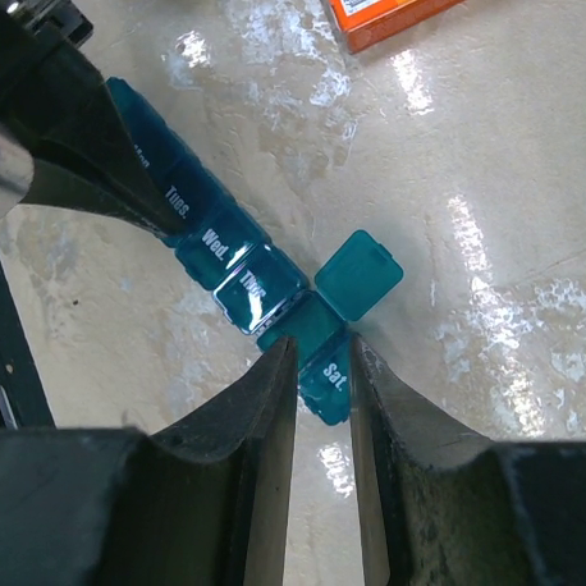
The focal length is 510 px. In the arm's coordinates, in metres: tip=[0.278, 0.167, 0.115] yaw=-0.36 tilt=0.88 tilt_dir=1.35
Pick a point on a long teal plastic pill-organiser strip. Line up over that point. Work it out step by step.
Long teal plastic pill-organiser strip: at (227, 252)
Spot straight below the gripper: (352, 324)
Gap right in the image ≈ -0.059 m
Gap up in the image ≈ 0.033 m
Image right, in the arm's axes = (cos(yaw), sin(yaw)) = (cos(-0.36), sin(-0.36)) = (0.936, -0.352)
Image up, in the arm's axes = (-sin(yaw), cos(yaw)) = (0.352, 0.936)
Move = gap right × image right + gap up × image up = -0.059 × (0.936, -0.352) + 0.033 × (0.352, 0.936) = (-0.044, 0.052) m
Goal = tip + move = (0.278, 0.167) + (-0.044, 0.052) = (0.234, 0.219) m
Length of the move = √((-0.044)² + 0.052²) = 0.068 m
Lined up before the move (within 0.02 m)? 0.068 ≥ 0.02, so no
